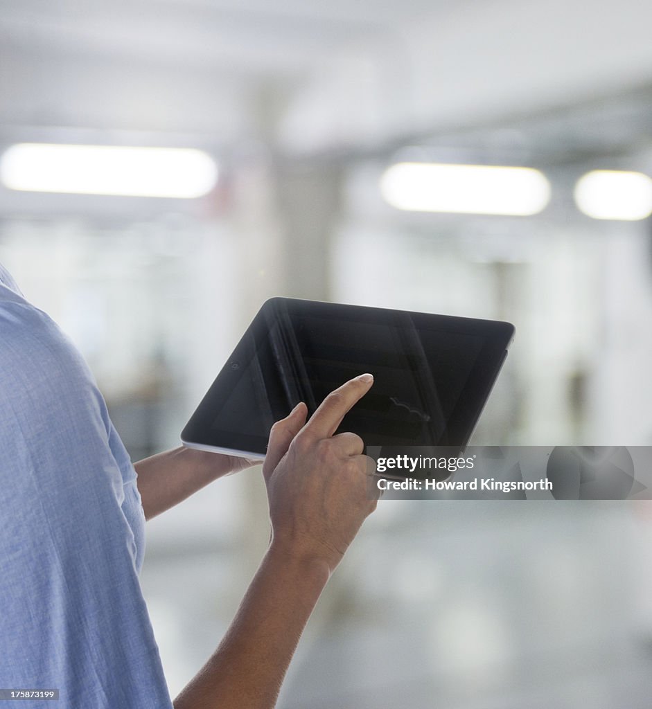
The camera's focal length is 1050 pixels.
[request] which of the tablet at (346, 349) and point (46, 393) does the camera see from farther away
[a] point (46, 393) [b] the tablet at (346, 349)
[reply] b
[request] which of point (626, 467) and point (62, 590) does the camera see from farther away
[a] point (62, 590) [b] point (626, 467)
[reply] b
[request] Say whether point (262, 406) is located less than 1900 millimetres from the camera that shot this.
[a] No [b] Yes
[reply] b
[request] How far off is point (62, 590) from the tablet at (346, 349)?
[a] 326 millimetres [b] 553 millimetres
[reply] a
